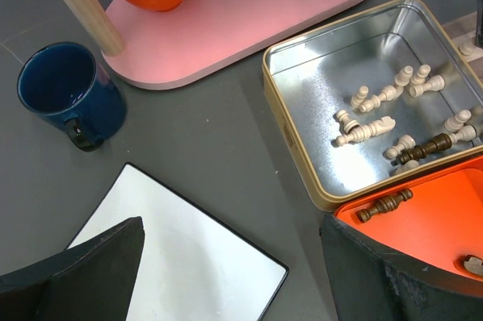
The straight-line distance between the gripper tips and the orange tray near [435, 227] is 0.266 metres.
